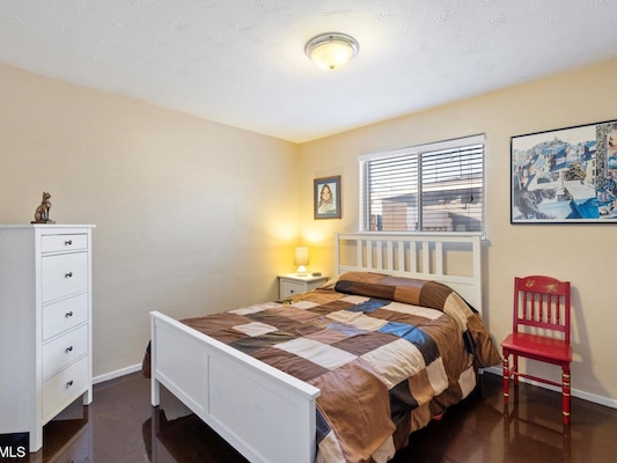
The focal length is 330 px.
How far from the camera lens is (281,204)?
14.3 ft

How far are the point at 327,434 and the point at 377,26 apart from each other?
2.11 meters

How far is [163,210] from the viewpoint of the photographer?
3.22 meters

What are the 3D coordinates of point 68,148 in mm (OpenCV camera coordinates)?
(-1897, -657, 2655)

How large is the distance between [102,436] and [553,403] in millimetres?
3082

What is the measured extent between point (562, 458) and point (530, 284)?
47.0 inches

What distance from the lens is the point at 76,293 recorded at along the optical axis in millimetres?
2327

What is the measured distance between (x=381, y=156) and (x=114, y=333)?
10.2 feet

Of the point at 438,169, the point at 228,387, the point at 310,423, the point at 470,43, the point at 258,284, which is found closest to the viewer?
the point at 310,423

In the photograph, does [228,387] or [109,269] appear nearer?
[228,387]

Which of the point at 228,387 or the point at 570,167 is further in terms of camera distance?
the point at 570,167

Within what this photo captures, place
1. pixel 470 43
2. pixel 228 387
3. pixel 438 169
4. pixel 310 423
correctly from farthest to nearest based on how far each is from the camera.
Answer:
pixel 438 169
pixel 470 43
pixel 228 387
pixel 310 423

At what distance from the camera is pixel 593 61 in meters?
2.32

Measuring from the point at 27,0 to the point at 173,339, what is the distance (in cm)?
206

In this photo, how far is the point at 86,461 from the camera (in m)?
1.88

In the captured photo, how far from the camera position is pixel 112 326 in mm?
2909

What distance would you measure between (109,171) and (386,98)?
8.25 ft

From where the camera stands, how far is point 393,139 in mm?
3576

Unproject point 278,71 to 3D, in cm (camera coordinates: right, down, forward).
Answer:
(-22, -120, 248)

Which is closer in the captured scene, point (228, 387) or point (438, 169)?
point (228, 387)

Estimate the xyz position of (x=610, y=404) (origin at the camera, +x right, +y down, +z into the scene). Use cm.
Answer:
(214, 123, 235)

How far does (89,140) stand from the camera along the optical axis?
109 inches

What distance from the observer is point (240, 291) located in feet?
12.7
